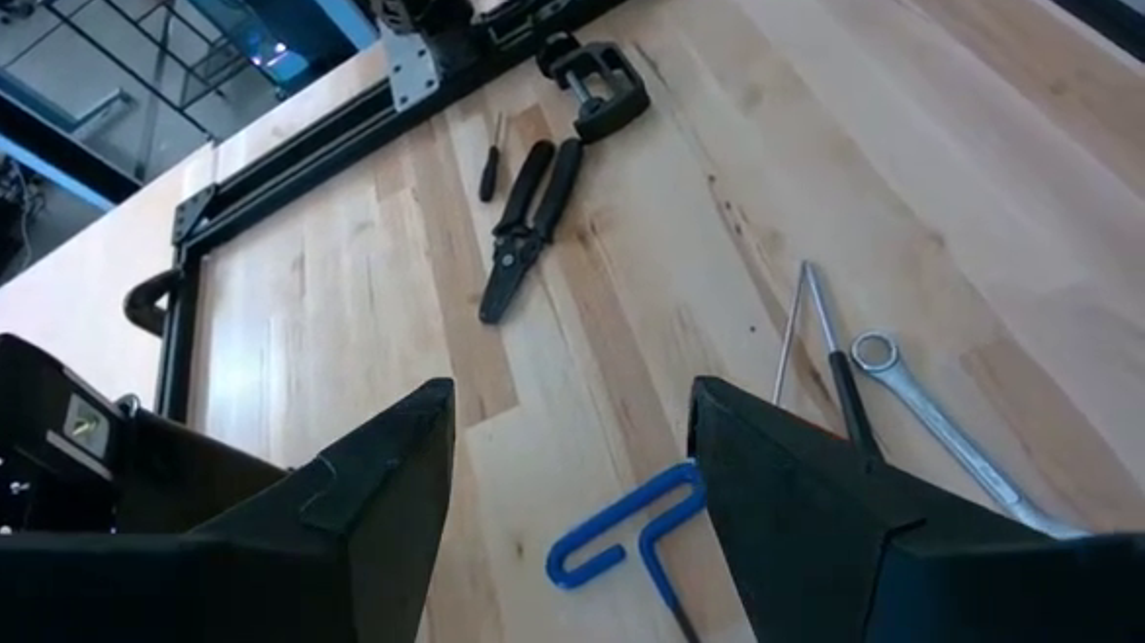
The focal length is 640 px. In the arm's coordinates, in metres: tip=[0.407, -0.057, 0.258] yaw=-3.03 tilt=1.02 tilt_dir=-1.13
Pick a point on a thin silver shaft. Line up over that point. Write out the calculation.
Thin silver shaft: at (796, 309)
Going straight down, the gripper lands at: (801, 602)
Offset right in the picture: about 0.032 m
Offset up in the picture: about 0.152 m
Picture right, in the arm's axes = (cos(yaw), sin(yaw)) = (cos(-3.03), sin(-3.03)) = (-0.994, -0.111)
Picture up, in the arm's axes = (-sin(yaw), cos(yaw)) = (0.111, -0.994)
Move = offset right * picture right + offset up * picture up = 0.032 * (-0.994, -0.111) + 0.152 * (0.111, -0.994) = (-0.015, -0.155) m
New position = tip + move = (0.407, -0.057) + (-0.015, -0.155) = (0.392, -0.212) m
Length of the move = sqrt((-0.015)^2 + (-0.155)^2) = 0.156 m
Lined up before moving (within 0.02 m)? 0.156 >= 0.02, so no
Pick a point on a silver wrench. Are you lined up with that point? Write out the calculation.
Silver wrench: at (886, 370)
Going straight down, the gripper lands at: (801, 602)
Offset right in the picture: about 0.066 m
Offset up in the picture: about 0.104 m
Picture right, in the arm's axes = (cos(yaw), sin(yaw)) = (cos(-3.03), sin(-3.03)) = (-0.994, -0.111)
Picture up, in the arm's axes = (-sin(yaw), cos(yaw)) = (0.111, -0.994)
Move = offset right * picture right + offset up * picture up = 0.066 * (-0.994, -0.111) + 0.104 * (0.111, -0.994) = (-0.054, -0.111) m
New position = tip + move = (0.407, -0.057) + (-0.054, -0.111) = (0.353, -0.168) m
Length of the move = sqrt((-0.054)^2 + (-0.111)^2) = 0.123 m
Lined up (within 0.02 m)? 0.123 >= 0.02, so no
